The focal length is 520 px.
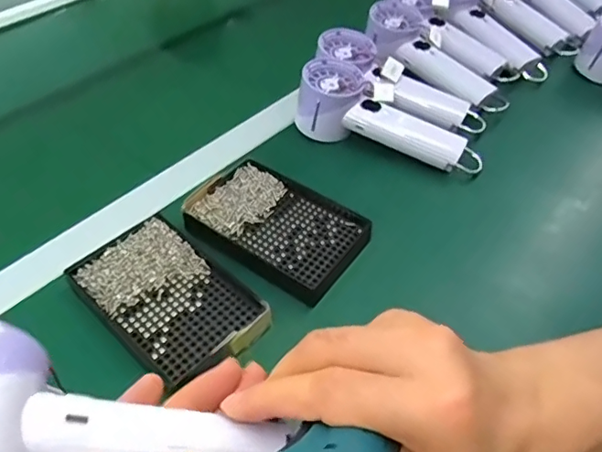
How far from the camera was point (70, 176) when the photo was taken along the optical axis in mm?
1259

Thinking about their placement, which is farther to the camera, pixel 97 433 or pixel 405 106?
pixel 405 106

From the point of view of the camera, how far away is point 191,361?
35.3cm

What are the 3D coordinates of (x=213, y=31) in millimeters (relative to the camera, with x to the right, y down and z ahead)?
(-261, -581, 1542)

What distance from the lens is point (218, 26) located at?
153.9cm

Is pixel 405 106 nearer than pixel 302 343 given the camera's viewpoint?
No

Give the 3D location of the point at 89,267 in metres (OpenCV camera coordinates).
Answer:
(-0.163, 0.032, 0.398)

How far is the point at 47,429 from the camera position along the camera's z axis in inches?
7.52

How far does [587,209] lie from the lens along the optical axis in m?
0.47

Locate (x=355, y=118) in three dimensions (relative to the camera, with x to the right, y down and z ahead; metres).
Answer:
(0.054, -0.107, 0.512)

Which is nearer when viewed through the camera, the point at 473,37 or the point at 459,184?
the point at 459,184

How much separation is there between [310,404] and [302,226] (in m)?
0.24

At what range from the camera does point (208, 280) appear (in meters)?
0.40

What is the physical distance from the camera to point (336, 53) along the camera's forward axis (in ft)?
1.84

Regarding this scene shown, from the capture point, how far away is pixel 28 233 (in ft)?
4.02

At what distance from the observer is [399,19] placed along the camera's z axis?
2.022 feet

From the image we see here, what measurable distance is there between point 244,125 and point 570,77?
1.322 feet

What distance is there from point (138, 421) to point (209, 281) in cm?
19.2

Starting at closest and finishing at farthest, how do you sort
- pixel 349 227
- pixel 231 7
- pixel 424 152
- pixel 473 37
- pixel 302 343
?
pixel 302 343 < pixel 349 227 < pixel 424 152 < pixel 473 37 < pixel 231 7

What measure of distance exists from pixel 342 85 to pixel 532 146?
202mm

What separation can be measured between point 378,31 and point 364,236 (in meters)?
0.28

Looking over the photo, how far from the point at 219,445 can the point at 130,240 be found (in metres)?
0.23

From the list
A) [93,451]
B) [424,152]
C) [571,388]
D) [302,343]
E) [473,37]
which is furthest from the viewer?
[473,37]
